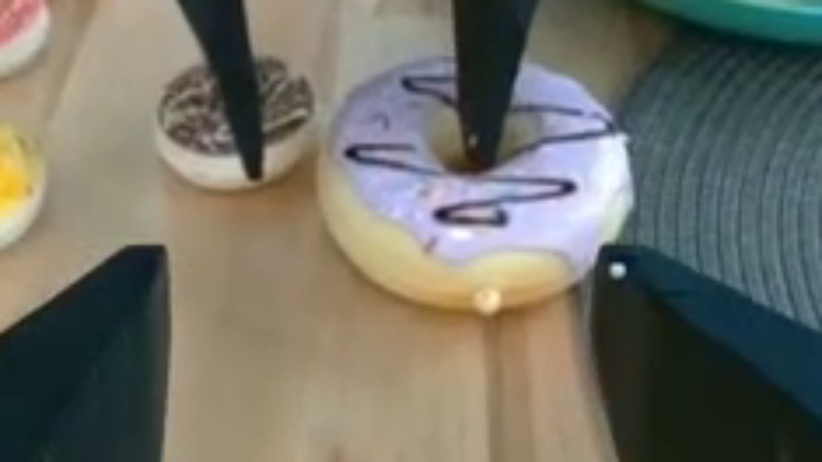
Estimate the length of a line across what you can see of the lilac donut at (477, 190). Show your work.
Actual span ≈ 7.9 cm
Edges: (320, 185), (631, 185)
Span in pixels = 631 − 320 = 311 px
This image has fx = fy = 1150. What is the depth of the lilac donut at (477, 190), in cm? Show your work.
Depth = focal length × actual span / span in pixels = 1150 × 7.9 / 311 = 29.2 cm
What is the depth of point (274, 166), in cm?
32.2
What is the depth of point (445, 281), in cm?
27.7
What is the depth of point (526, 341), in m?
0.285
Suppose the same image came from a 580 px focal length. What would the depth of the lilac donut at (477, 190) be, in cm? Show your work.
Depth = focal length × actual span / span in pixels = 580 × 7.9 / 311 = 14.7 cm
